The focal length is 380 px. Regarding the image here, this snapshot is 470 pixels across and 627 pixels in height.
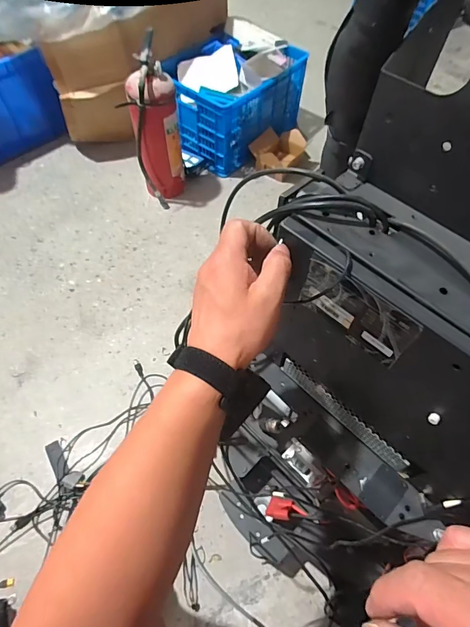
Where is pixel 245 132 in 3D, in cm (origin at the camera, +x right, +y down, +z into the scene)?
(3.7, -62.9, 132.7)

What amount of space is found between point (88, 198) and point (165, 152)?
0.342 meters

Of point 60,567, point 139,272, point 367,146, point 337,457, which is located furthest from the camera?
point 139,272

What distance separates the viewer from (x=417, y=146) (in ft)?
1.032

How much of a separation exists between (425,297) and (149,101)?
1020 mm

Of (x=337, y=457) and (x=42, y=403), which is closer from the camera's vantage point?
(x=337, y=457)

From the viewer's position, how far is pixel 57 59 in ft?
3.823

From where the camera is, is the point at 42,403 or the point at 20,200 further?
the point at 20,200

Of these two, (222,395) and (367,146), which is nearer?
(222,395)

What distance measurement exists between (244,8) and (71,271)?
1.695 metres

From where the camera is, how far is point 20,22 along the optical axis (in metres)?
1.101

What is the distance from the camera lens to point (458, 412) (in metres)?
0.320

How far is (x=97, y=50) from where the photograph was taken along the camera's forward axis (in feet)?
3.839

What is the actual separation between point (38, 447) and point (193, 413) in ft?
2.524

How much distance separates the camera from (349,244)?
32.2cm

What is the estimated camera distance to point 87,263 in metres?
1.181

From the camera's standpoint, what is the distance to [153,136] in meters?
1.139

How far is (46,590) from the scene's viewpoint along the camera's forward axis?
24.7 cm

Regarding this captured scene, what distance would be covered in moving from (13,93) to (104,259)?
709mm

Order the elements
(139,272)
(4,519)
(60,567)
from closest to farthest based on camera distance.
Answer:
(60,567)
(4,519)
(139,272)

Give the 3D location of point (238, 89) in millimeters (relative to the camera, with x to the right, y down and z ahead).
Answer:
(11, -749, 1279)

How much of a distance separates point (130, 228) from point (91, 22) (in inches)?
23.47

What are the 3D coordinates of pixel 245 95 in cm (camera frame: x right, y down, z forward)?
(3.2, -69.8, 122.3)
